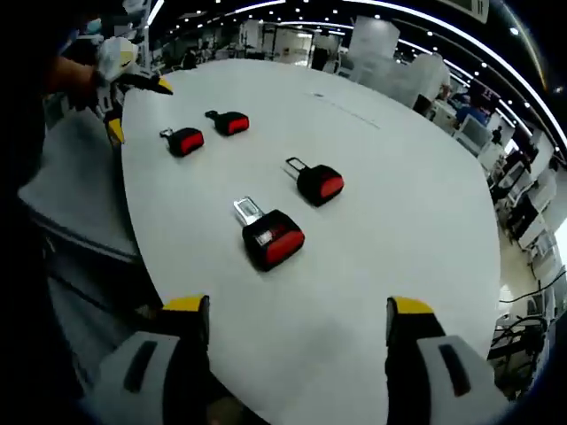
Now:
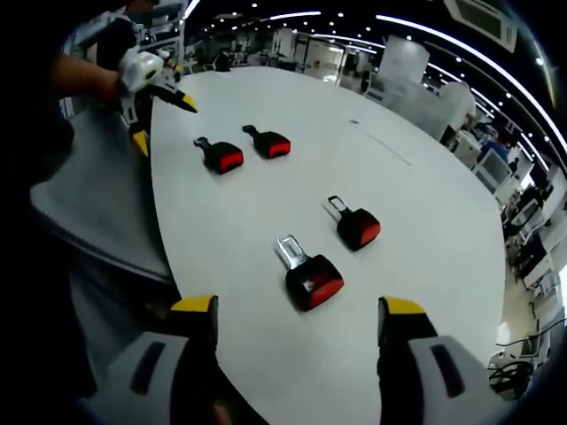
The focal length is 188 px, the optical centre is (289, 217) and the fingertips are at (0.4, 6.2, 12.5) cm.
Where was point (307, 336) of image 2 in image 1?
[270, 295]
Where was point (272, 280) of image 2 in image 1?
[230, 242]
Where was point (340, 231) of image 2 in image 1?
[300, 188]
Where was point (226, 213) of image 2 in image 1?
[187, 187]
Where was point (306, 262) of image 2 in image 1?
[262, 218]
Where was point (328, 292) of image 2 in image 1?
[286, 247]
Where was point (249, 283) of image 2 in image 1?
[206, 247]
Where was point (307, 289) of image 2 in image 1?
[261, 243]
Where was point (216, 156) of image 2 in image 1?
[178, 140]
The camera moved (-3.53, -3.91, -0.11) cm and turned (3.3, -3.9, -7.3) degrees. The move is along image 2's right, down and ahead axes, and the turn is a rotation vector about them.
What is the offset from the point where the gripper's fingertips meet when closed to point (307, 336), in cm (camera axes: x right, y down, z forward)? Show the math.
Same point in image 1: (270, 295)
Lens distortion: too large to triangulate
Depth ≈ 16.4 cm
Right of the camera ≈ 1.9 cm
Down from the camera ≈ 12.2 cm
Offset = (right, down, depth) − fingertips = (1.9, 12.2, 16.4) − (0.4, 6.2, 12.5) = (1.5, 6.0, 3.9) cm
Between the fingers? no
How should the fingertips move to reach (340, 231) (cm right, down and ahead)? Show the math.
Same point in image 1: (300, 188)
Lens distortion: small
Without the rotation = (300, 188) rotated by (-3.3, 3.9, 7.3) degrees = (316, 201)
Disparity in y = 201 − 231 = -30 px
Pixels from centre = 201 − 217 = -16 px
Depth = (focal length × move down − pixels from centre × move ahead) ÷ disparity = (188 × (-3.91) − (-16) × (-0.11)) ÷ (-30) = (-735.08 − 1.76) ÷ (-30) = -736.84 ÷ (-30) = 24.6 cm
Right of the camera ≈ 6.9 cm
Down from the camera ≈ 1.9 cm
Offset = (right, down, depth) − fingertips = (6.9, 1.9, 24.6) − (0.4, 6.2, 12.5) = (6.5, -4.3, 12.1) cm
Between the fingers? no
